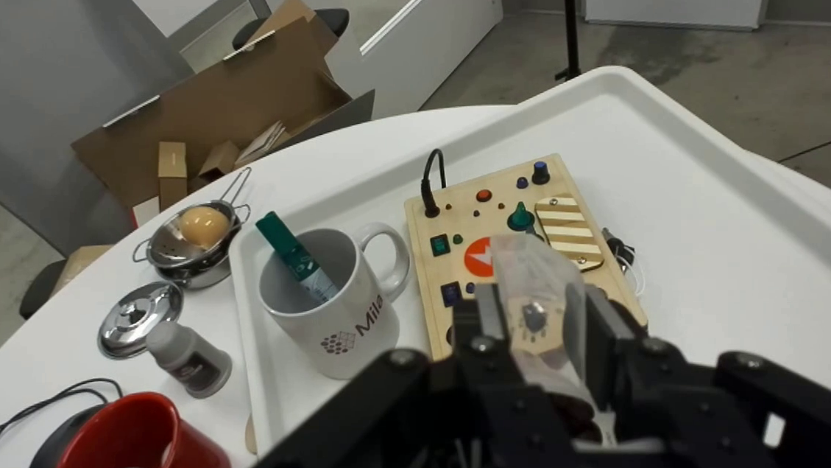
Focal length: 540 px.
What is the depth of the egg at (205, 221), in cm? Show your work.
Real span ~ 4.3 cm
Opposite edges: (187, 240), (217, 211)
Span in pixels = sqrt((217 - 187)**2 + (240 - 211)**2) = 42 px
Distance = focal length * real span / span in pixels = 540 * 4.3 / 42 = 55.3 cm
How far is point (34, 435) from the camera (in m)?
0.51
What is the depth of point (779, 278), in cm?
40.0
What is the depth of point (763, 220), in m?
0.44
